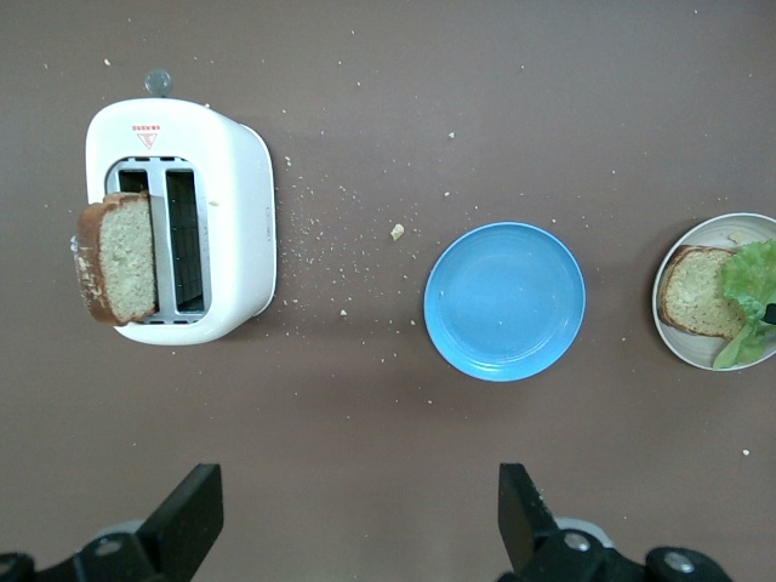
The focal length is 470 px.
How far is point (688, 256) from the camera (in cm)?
56.3
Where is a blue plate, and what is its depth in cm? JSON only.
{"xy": [505, 290], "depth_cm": 58.8}
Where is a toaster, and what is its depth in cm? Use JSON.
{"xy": [203, 166], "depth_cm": 40.8}
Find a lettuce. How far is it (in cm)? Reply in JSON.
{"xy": [749, 269], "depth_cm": 56.5}
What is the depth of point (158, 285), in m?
0.43
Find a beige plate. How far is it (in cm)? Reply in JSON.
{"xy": [729, 230], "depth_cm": 57.8}
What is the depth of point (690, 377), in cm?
61.6
